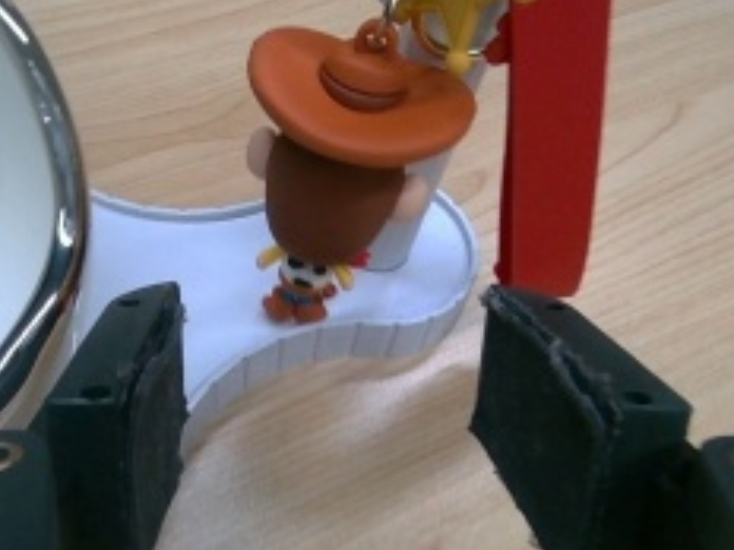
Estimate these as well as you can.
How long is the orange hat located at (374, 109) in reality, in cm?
3.9
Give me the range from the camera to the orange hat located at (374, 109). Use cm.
11.9
